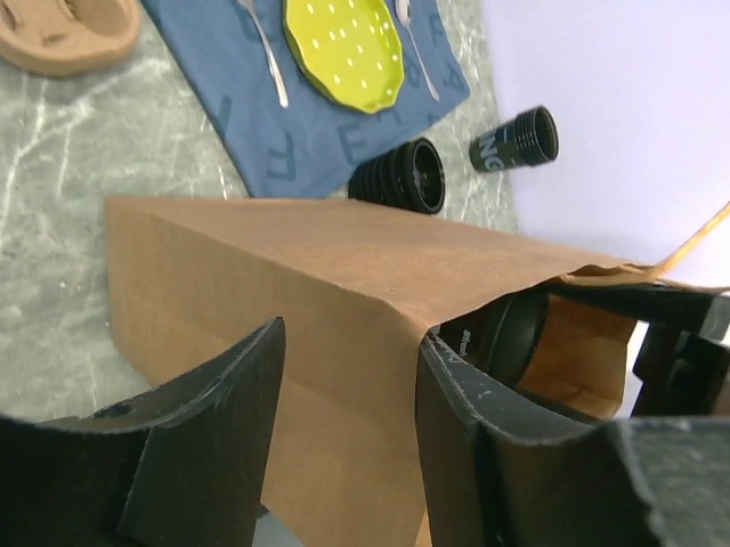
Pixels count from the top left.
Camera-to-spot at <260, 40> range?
479 mm
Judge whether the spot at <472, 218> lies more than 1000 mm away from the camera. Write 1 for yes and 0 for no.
0
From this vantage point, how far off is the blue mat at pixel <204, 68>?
428 mm
